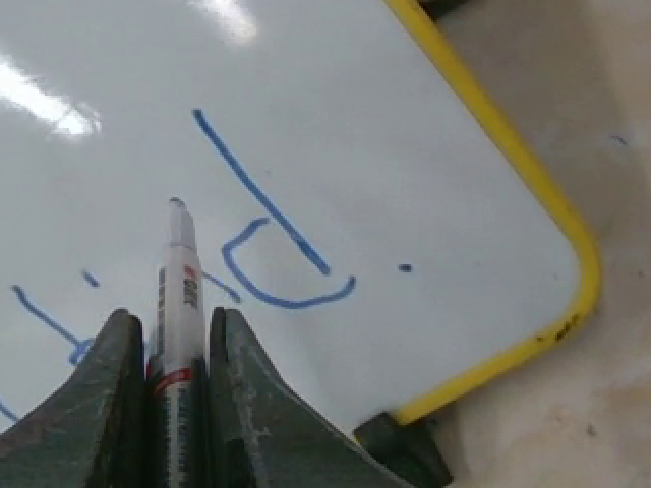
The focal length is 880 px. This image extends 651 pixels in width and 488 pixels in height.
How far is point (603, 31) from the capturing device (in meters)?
0.340

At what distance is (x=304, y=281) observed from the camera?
27.2 cm

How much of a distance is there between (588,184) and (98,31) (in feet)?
0.580

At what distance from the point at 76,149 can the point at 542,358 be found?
0.166 m

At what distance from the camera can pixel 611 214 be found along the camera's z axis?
0.310 meters

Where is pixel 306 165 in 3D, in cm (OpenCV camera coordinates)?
(-0.6, -2.3, 25.5)

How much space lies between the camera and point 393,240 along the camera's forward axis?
0.262 meters

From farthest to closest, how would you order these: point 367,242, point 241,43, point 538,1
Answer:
point 538,1
point 367,242
point 241,43

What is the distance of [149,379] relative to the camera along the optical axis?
0.123 m

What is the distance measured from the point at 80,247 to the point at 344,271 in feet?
0.277

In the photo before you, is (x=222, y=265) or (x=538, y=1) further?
(x=538, y=1)

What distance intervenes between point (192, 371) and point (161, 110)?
0.475ft

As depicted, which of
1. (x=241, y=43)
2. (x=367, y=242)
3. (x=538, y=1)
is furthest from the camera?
(x=538, y=1)

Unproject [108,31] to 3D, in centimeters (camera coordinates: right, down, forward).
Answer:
(-6.2, -6.1, 24.4)

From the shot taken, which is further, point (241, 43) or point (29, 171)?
point (29, 171)

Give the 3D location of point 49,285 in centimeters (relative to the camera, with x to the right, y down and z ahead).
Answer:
(-9.1, 1.4, 28.4)

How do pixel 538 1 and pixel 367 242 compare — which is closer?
pixel 367 242

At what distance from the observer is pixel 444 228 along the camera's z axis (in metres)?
0.259

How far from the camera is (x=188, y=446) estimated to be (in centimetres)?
10.8

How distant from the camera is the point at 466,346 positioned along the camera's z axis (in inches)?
10.80

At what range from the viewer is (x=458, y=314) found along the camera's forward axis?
27.0 centimetres

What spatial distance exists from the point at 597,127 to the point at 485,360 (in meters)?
0.104

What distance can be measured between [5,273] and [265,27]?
0.122 metres
